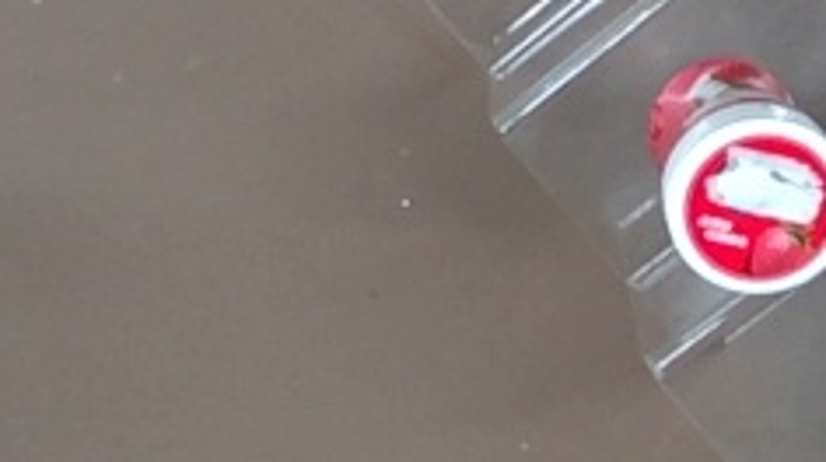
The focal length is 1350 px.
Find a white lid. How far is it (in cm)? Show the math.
Position in the image: (757, 190)
Opposite edges: (757, 103), (757, 292)
Span in pixels = 292 - 103 = 189 px
True span ≈ 5.6 cm
Distance = focal length * true span / span in pixels = 1350 * 5.6 / 189 = 40.0 cm
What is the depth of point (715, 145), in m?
0.387
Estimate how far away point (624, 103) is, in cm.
50.4
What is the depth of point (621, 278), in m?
0.580
